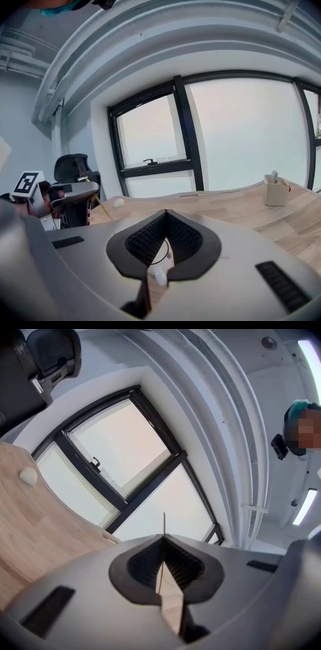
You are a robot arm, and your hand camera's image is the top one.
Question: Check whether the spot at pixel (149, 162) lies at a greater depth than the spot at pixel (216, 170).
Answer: Yes

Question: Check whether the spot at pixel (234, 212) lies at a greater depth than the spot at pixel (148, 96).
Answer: No

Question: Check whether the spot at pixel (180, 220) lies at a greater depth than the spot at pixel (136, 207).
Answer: No

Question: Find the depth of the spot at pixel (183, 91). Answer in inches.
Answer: 28.8 inches

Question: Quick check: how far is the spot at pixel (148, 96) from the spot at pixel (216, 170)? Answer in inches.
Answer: 39.7 inches

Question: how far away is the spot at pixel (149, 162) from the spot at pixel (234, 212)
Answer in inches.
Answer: 33.7 inches

